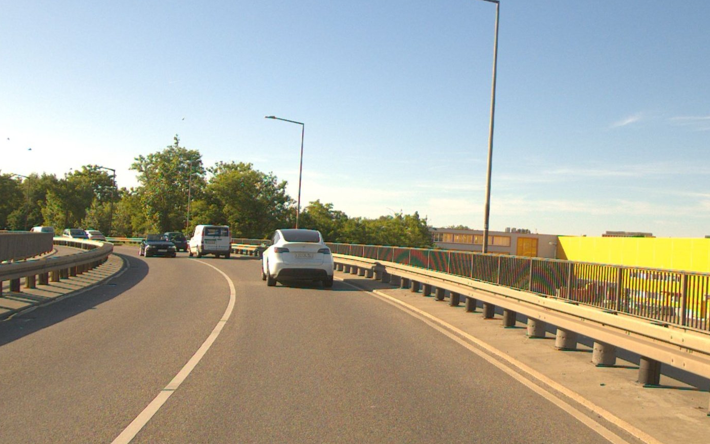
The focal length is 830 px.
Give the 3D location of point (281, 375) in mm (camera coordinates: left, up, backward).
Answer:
(798, -1599, -9009)

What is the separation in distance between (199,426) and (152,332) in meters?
6.38

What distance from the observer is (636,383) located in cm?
822

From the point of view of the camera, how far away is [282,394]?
7.98 metres

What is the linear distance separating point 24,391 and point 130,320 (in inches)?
244

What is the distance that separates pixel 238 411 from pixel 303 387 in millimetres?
1221

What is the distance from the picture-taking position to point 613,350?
373 inches

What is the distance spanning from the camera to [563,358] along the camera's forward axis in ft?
32.9

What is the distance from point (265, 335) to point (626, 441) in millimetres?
7229

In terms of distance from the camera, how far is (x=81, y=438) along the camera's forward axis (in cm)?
615

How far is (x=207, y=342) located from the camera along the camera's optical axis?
1143 centimetres

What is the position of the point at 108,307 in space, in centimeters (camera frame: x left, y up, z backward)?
(495, -164, -1671)

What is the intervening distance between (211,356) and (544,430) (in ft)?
16.4

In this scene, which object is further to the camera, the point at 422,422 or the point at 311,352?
the point at 311,352

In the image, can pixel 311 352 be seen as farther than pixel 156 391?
Yes

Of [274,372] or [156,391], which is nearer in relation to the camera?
[156,391]

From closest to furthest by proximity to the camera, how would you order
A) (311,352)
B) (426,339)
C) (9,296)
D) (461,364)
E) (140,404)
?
(140,404)
(461,364)
(311,352)
(426,339)
(9,296)

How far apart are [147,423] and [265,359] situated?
140 inches

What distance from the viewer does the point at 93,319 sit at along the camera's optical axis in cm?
1443

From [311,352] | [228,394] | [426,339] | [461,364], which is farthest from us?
[426,339]

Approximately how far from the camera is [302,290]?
22.0m

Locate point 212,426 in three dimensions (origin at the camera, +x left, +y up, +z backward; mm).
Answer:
(1135, -1553, -6598)

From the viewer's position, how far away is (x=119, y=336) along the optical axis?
1217cm
